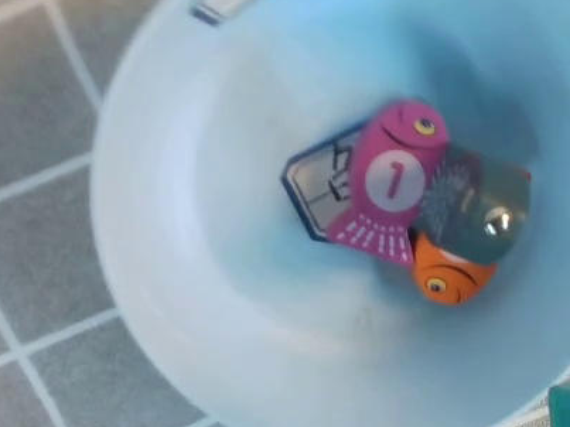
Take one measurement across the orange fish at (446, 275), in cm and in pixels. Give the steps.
True size ≈ 1.8 cm
Edge pixels: (414, 262), (480, 289)
Size in the image = sqrt((480 - 414)^2 + (289 - 262)^2) = 71 px
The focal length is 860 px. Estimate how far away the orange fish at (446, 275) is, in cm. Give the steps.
Distance from the camera = focal length * true size / size in the image = 860 * 1.8 / 71 = 21.8 cm
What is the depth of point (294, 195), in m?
0.22
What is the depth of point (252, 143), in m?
0.22
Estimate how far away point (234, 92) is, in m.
0.21
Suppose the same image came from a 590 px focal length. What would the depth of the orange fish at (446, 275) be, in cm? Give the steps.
Distance from the camera = focal length * true size / size in the image = 590 * 1.8 / 71 = 15.0 cm
